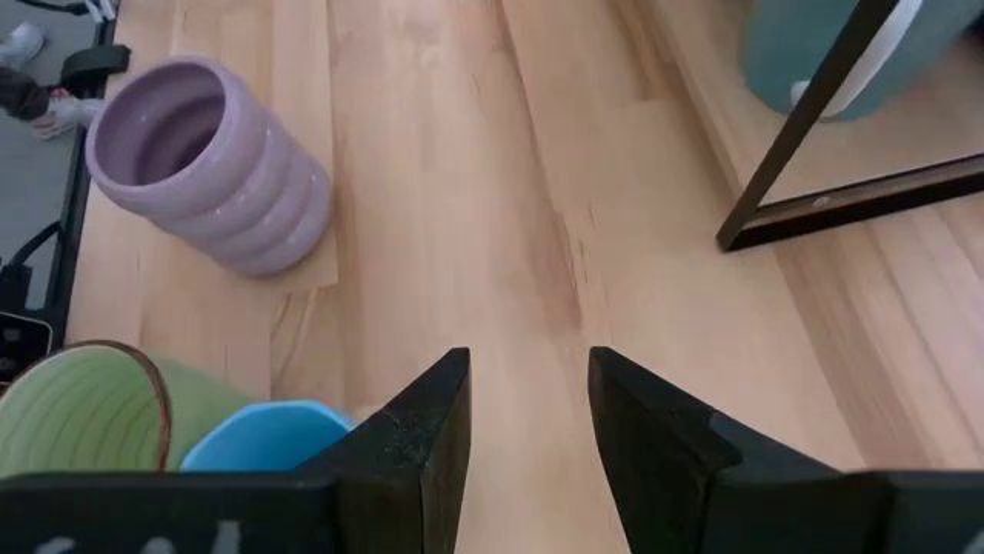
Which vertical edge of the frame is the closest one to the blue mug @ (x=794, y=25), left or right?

right

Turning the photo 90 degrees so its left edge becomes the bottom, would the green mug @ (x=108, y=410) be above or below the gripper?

below

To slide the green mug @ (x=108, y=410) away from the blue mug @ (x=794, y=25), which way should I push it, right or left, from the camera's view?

left

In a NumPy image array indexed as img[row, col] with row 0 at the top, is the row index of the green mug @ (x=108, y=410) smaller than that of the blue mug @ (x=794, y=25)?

no

